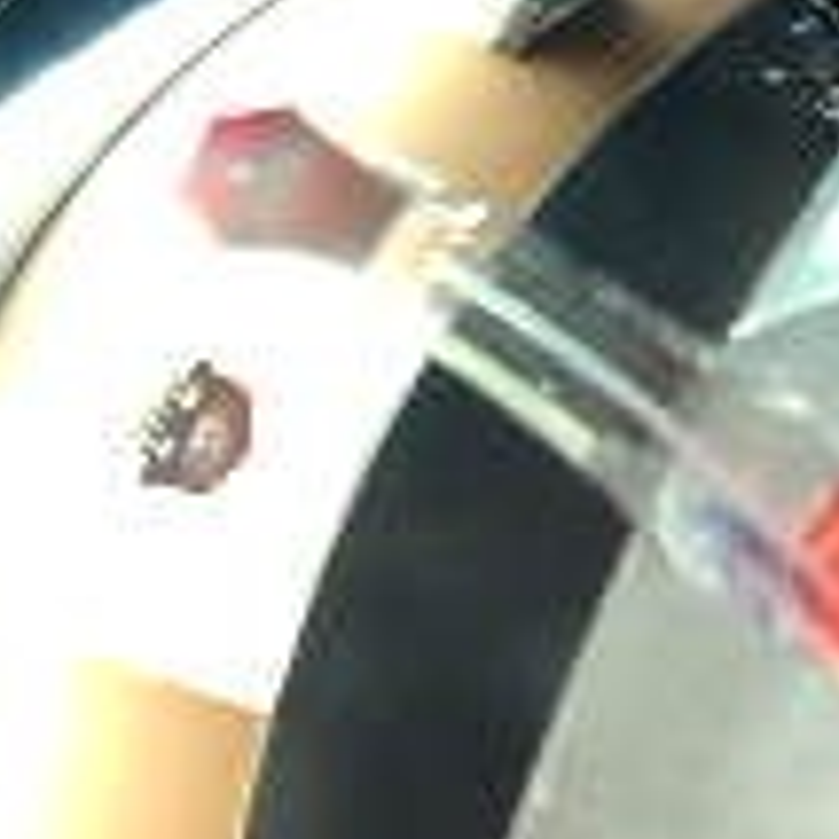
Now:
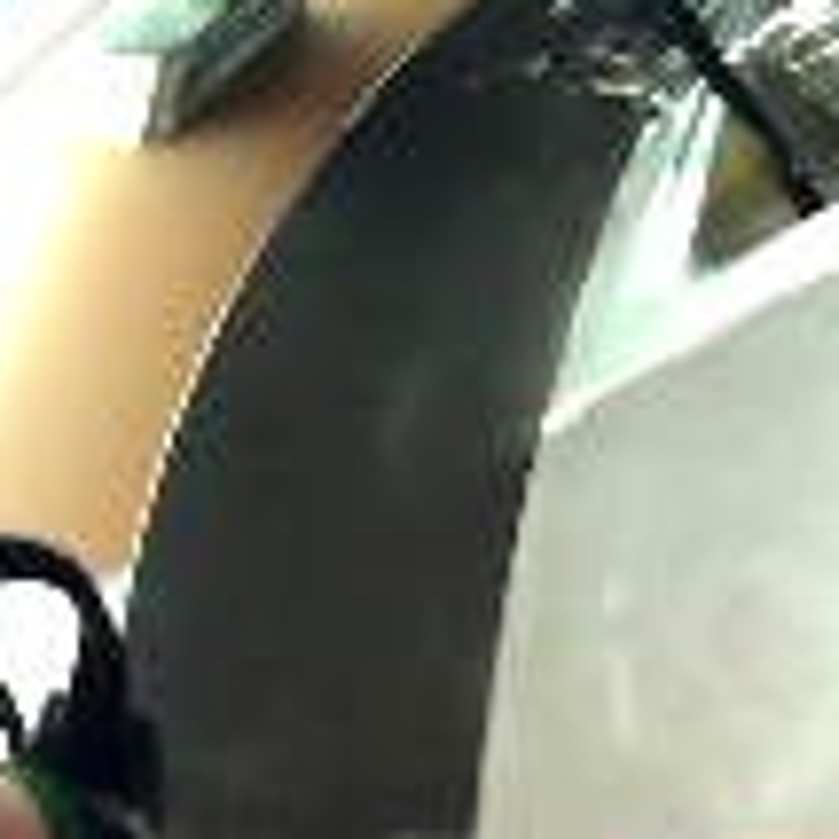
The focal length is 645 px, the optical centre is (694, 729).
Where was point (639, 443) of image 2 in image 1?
[806, 343]
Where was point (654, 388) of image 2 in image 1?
[823, 314]
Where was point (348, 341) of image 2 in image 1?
[617, 243]
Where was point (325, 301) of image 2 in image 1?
[606, 212]
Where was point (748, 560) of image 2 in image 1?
out of view
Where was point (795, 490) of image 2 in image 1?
out of view
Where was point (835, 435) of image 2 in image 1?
out of view
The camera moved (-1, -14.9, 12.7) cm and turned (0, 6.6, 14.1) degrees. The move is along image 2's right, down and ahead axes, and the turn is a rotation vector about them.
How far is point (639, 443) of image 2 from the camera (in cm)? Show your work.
In image 1: (806, 343)
Lens distortion: too large to triangulate
Depth by eye ≈ 27.8 cm
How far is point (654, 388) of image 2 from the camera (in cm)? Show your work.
In image 1: (823, 314)
Lens distortion: too large to triangulate
Depth by eye ≈ 27.6 cm
